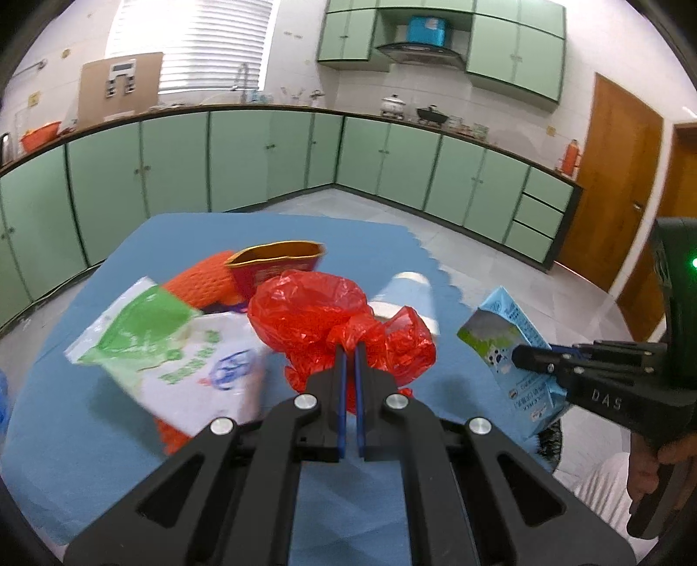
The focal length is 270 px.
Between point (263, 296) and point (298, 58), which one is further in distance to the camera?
point (298, 58)

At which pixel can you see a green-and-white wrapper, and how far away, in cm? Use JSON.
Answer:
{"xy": [174, 353], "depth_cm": 17.1}

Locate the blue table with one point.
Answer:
(130, 435)

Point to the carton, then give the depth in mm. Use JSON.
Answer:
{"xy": [507, 348], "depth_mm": 181}

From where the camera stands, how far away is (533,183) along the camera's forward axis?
5.114 feet

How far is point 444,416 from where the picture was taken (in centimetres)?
20.7

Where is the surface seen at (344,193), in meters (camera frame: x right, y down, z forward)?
(-0.059, -0.906, 2.495)

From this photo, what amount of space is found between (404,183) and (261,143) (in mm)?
1240

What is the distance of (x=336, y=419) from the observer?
0.246 feet

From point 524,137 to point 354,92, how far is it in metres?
1.898

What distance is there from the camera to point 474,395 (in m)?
0.227

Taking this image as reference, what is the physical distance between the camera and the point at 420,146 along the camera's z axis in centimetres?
194.2

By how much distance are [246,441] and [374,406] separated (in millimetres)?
43

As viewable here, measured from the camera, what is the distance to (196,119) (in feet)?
3.667

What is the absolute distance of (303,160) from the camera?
6.684 feet

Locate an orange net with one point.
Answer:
[201,278]

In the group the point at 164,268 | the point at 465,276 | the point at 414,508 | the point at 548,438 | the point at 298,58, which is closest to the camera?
the point at 414,508

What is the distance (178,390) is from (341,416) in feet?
0.383

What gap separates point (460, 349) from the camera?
0.900 feet

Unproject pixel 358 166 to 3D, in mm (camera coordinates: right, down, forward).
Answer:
(74, -1125, 2339)

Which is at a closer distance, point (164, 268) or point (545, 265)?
point (164, 268)

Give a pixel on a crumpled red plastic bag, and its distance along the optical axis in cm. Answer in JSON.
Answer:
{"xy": [314, 317], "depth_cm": 12.5}
